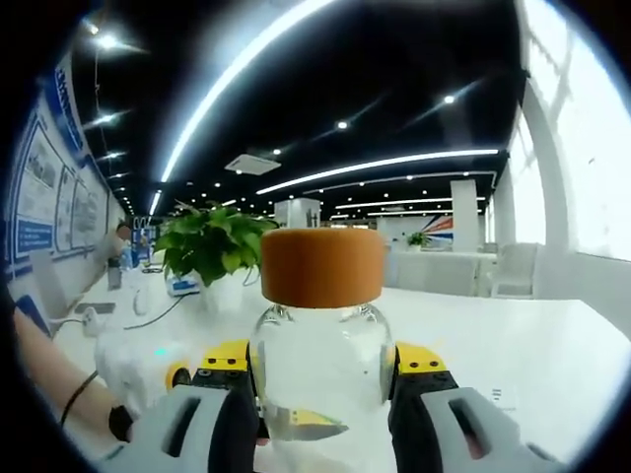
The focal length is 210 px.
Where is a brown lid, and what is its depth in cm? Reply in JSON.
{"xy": [314, 268], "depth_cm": 7.3}
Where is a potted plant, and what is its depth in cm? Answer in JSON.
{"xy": [209, 243], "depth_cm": 45.6}
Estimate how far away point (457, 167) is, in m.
3.704
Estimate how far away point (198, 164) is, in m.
3.669
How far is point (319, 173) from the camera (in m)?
4.392
